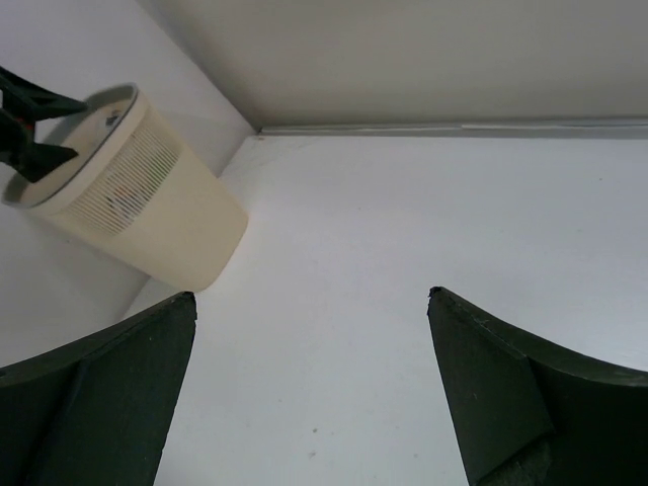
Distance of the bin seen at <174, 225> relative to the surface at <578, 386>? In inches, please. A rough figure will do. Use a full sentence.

The surface at <578, 386> and the bin seen at <174, 225> sit about 26 inches from each other.

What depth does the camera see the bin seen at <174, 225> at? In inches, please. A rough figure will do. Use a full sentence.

The camera is separated from the bin seen at <174, 225> by 25 inches.

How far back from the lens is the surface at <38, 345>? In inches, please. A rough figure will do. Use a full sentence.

The camera is separated from the surface at <38, 345> by 29 inches.

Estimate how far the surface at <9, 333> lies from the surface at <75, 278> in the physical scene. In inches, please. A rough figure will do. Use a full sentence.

The vector from the surface at <75, 278> to the surface at <9, 333> has a length of 5 inches.

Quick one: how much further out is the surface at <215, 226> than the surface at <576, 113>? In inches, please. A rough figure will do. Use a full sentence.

The additional distance from the camera to the surface at <215, 226>, beyond the surface at <576, 113>, is 6 inches.

